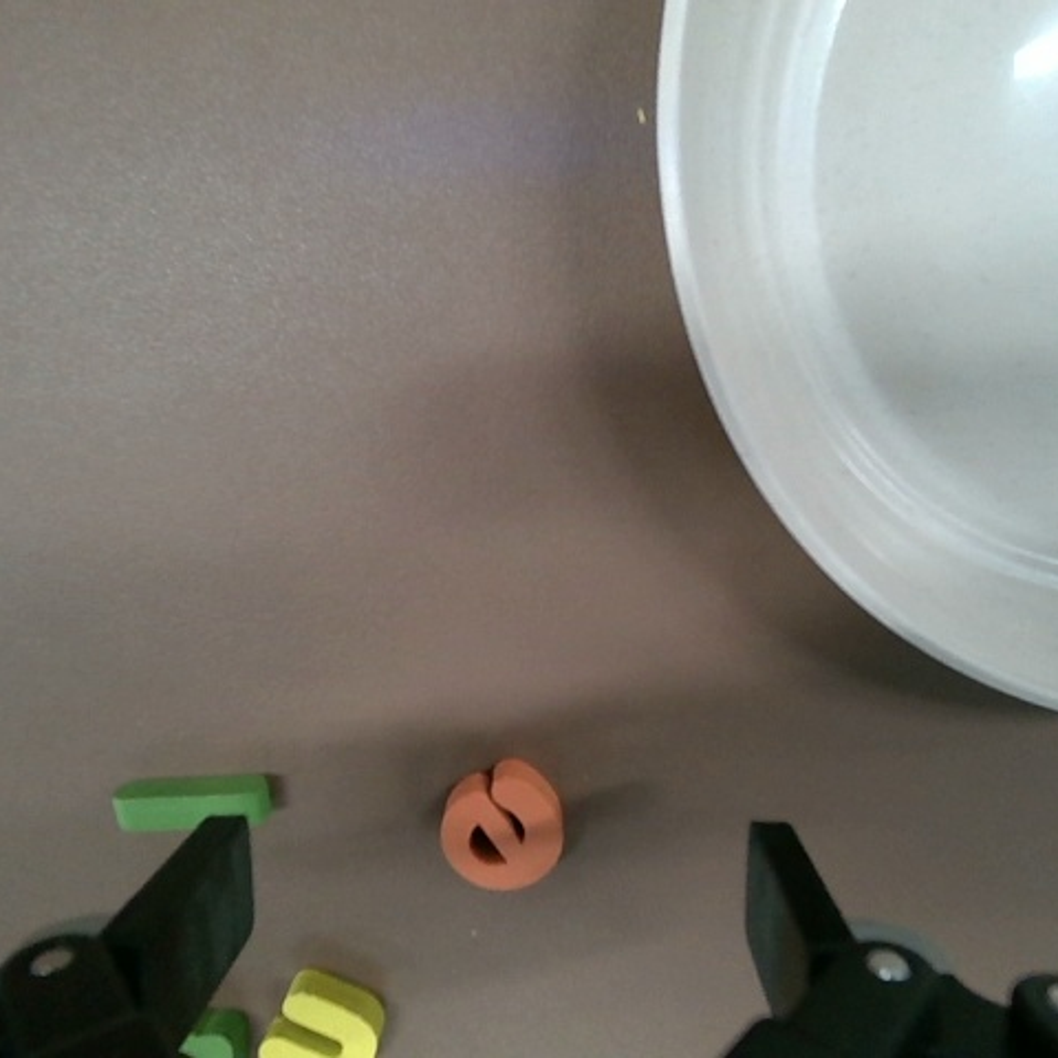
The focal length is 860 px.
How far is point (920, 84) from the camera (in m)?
0.14
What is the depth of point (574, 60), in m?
0.15
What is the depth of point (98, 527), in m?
0.17
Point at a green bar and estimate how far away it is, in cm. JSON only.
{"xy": [148, 803], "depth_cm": 17.8}
